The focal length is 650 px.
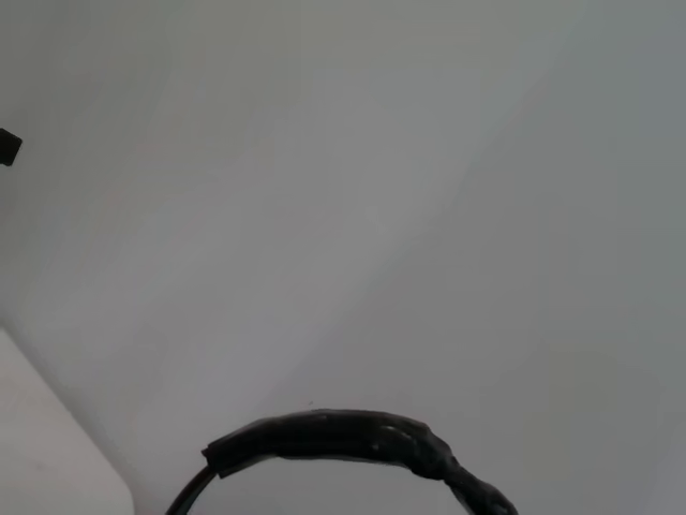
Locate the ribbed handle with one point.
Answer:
[343, 438]

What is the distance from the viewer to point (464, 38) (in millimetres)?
502

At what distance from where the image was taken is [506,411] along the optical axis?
15.79 inches

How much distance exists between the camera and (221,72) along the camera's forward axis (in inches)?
23.94

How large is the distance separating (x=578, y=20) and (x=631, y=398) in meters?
0.261

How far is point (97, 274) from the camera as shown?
1.984ft

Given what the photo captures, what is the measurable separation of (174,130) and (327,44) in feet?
0.550

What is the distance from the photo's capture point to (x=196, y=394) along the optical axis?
0.519m

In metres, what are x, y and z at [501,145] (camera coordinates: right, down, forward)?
(0.107, -0.080, 0.460)

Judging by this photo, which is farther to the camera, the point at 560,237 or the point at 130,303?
the point at 130,303

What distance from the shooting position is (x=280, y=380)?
0.485m

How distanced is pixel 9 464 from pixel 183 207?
9.62 inches

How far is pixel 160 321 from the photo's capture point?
558 mm

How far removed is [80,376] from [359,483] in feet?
0.971

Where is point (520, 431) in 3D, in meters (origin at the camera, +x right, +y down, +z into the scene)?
(0.103, 0.104, 0.394)

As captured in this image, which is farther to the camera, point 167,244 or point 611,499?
point 167,244

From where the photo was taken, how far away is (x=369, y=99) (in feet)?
1.726
